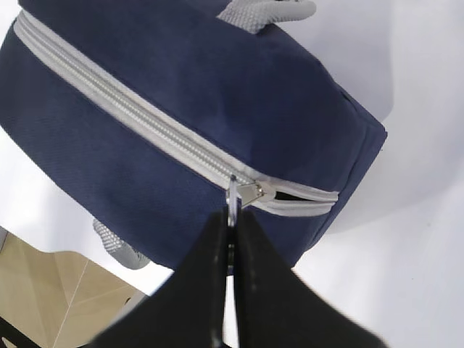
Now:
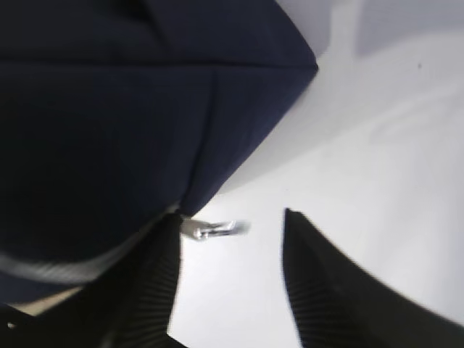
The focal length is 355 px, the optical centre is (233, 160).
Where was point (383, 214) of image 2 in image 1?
[361, 230]
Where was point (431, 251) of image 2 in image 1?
[388, 254]
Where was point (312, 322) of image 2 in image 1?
on the gripper
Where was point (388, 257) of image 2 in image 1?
[362, 258]
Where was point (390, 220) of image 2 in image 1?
[365, 233]
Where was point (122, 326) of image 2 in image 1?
on the gripper
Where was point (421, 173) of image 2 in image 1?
[384, 206]
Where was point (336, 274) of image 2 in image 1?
on the gripper
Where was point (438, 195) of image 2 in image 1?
[393, 219]
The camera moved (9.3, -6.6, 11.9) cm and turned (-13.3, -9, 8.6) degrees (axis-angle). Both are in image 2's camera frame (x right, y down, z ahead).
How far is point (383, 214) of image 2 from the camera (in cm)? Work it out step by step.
Same point in image 1: (361, 230)
Lens distortion: small
With the camera's turn undone = (361, 230) rotated by (13.3, 9, -8.6) degrees = (430, 123)
Parallax in y = 123 - 214 = -91 px
Pixels from centre = 123 - 160 = -37 px
Depth = (focal length * move down - pixels from centre * move ahead) / parallax = (355 * (-6.6) - (-37) * 11.9) / (-91) = (-2343 - (-440.3)) / (-91) = -1902.7 / (-91) = 20.9 cm
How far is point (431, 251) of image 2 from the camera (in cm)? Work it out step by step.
Same point in image 1: (388, 254)
Lens distortion: small
With the camera's turn undone = (388, 254) rotated by (13.3, 9, -8.6) degrees = (462, 144)
Parallax in y = 144 - 251 = -107 px
Pixels from centre = 144 - 160 = -16 px
Depth = (focal length * move down - pixels from centre * move ahead) / parallax = (355 * (-6.6) - (-16) * 11.9) / (-107) = (-2343 - (-190.4)) / (-107) = -2152.6 / (-107) = 20.1 cm
